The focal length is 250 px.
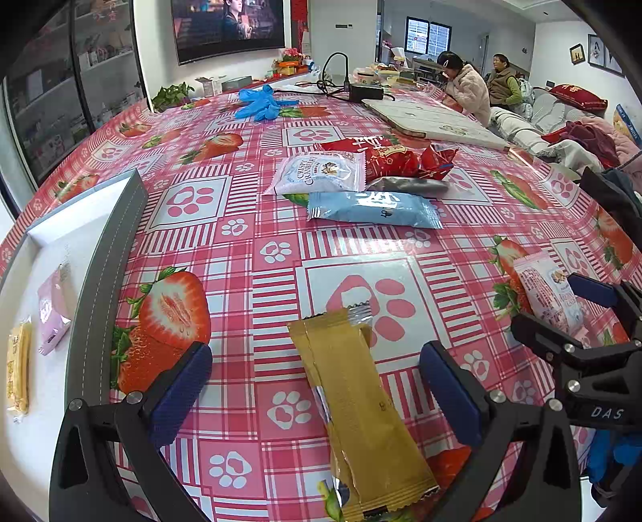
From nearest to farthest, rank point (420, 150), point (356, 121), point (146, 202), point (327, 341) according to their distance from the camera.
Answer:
point (327, 341) → point (146, 202) → point (420, 150) → point (356, 121)

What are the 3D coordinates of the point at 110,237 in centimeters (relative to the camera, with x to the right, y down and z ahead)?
(-14.0, -2.6, 12.4)

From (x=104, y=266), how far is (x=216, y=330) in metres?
0.090

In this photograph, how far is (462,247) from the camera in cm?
15.3

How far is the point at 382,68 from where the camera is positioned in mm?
1142

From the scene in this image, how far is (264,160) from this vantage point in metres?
0.229

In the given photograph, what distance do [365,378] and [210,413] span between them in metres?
0.071

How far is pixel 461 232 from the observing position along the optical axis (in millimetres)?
164

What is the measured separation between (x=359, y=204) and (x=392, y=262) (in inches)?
1.77

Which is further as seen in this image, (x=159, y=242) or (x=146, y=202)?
(x=146, y=202)

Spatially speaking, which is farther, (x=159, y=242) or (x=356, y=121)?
(x=356, y=121)

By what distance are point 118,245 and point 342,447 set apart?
18.4cm

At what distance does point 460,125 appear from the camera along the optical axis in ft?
1.064

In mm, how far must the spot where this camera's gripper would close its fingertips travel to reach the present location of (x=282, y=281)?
36

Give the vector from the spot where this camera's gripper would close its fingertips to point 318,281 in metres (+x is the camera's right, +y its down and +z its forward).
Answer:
(0.002, -0.031, 0.007)

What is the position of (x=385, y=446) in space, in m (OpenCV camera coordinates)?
(0.026, 0.064, 0.073)

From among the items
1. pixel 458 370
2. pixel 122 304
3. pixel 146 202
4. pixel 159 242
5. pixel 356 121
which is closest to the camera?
pixel 458 370

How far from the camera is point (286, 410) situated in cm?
9.6

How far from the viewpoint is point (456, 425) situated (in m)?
0.065

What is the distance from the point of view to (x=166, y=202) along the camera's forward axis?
0.189 metres

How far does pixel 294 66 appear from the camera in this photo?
233.2 centimetres

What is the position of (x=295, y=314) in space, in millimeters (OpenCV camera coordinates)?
(-10, 21, 125)

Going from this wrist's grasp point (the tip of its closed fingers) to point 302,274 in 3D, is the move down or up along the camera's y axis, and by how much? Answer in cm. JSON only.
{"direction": "up", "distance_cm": 3.5}

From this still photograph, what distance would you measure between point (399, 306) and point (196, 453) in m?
0.126

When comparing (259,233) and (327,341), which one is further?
(259,233)

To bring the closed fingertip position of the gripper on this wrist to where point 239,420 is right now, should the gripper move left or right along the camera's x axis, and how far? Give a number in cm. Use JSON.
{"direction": "left", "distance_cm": 3.3}

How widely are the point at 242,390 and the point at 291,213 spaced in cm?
12.2
